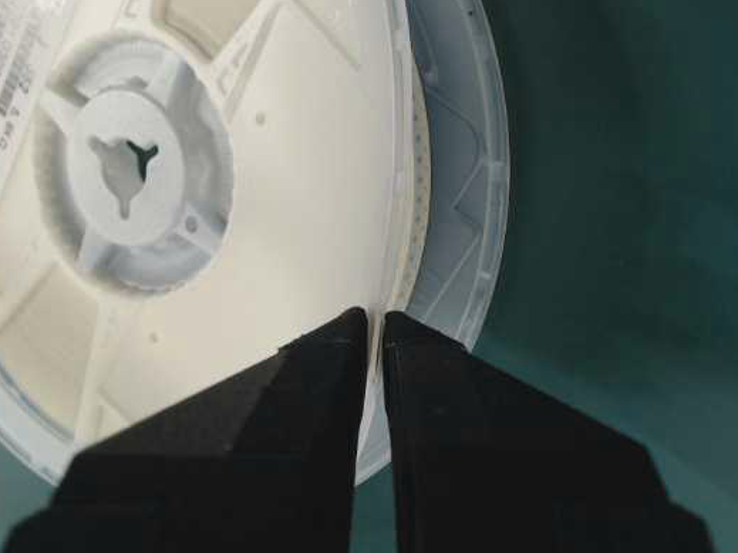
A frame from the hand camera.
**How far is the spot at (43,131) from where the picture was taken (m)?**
Somewhere near 0.22 m.

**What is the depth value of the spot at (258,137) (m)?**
About 0.20 m.

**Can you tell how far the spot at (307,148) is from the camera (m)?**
I'd say 0.19 m.

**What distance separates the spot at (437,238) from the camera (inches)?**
I'd estimate 7 in.

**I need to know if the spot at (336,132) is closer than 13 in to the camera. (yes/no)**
yes

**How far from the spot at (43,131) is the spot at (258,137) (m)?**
approx 0.06 m

